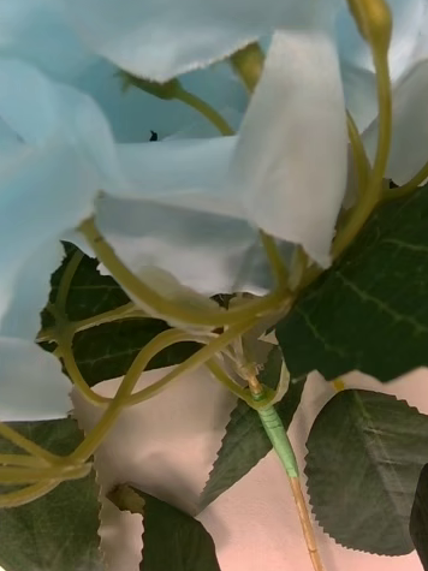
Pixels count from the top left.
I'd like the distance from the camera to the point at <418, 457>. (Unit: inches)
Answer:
I'd say 5.2 in.
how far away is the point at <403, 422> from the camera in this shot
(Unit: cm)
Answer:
About 12.8 cm from the camera.
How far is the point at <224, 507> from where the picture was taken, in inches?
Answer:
It's about 5.9 in away.
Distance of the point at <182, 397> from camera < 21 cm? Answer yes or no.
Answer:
Yes
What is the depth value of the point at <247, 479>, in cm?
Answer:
14.8 cm, roughly.
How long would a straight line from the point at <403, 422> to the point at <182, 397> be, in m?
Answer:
That's roughly 0.060 m.
